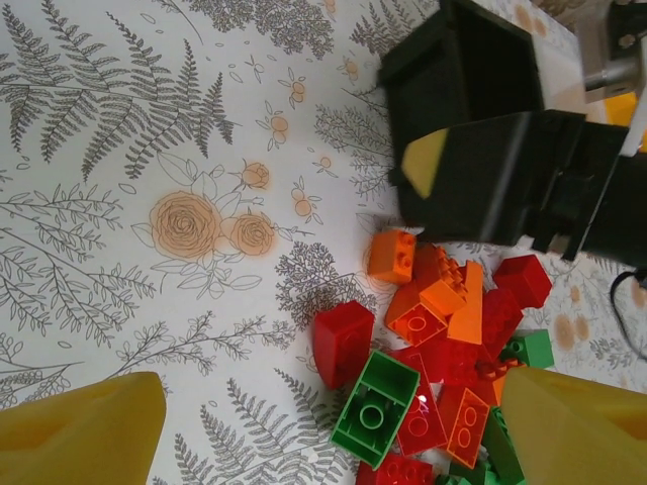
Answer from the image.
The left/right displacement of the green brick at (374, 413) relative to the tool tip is 2.5cm to the right.
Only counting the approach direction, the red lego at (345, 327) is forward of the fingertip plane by 11.8cm.
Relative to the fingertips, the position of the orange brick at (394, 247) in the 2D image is higher.
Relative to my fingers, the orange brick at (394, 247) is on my right.
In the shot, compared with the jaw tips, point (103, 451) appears lower.
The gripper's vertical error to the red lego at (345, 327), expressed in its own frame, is 7.5cm down.
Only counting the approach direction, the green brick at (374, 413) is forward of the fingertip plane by 9.3cm.
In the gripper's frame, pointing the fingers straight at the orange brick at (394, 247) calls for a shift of 4.6cm to the right and 5.4cm down.
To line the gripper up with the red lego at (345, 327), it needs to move 0.9cm to the right.
